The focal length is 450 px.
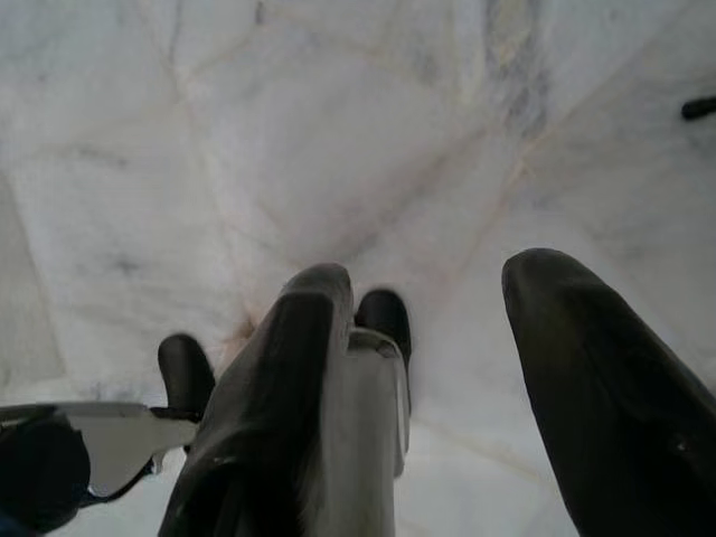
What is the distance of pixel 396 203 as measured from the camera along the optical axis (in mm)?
622

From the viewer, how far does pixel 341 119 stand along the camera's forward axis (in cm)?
62.3

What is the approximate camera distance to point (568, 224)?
23.44 inches

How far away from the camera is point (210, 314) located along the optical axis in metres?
0.668

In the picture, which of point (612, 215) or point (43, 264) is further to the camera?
point (43, 264)

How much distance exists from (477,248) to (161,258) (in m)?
0.458

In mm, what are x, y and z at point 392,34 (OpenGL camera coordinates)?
(52, 305, -605)

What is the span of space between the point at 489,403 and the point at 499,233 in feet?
0.774

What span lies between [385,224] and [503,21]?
30.7cm

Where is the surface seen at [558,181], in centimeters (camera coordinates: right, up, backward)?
(27.2, 10.4, -59.3)

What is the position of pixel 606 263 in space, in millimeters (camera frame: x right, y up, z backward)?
(337, -4, -594)

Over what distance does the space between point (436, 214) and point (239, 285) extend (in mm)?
301

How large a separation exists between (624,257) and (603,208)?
0.234 ft

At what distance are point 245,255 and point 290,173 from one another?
0.443 feet

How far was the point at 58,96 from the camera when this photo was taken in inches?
26.49

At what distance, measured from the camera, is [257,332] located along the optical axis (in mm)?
71

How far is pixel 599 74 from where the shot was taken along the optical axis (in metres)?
0.579

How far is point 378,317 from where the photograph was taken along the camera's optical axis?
622 mm

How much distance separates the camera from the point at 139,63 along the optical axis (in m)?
0.653

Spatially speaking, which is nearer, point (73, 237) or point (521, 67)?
point (521, 67)
